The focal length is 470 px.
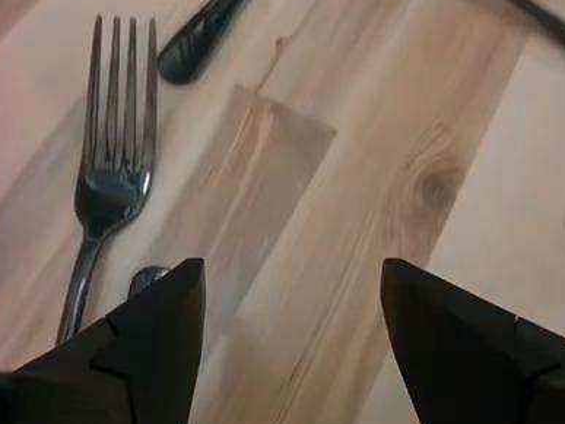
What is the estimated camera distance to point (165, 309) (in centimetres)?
7.7

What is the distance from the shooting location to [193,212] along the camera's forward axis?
0.15m

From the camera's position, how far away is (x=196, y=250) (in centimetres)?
14.9

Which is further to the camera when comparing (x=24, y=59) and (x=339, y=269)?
(x=24, y=59)

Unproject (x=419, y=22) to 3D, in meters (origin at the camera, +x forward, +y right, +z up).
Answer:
(0.181, 0.052, 0.072)

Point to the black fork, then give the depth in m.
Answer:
(113, 180), 0.155 m

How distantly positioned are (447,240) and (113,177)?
0.11 m

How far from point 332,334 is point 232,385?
32 millimetres

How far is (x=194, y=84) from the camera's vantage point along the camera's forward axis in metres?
0.17

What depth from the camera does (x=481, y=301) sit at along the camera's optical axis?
0.278ft

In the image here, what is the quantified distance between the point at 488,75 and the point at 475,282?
0.08 meters

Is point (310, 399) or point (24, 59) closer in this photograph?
point (310, 399)

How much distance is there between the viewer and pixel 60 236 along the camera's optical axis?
15.0 cm

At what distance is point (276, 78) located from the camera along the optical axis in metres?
0.17

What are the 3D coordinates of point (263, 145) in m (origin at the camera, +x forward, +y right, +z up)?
(0.162, -0.007, 0.023)

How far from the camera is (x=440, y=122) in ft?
0.55

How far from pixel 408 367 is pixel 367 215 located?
0.07 metres
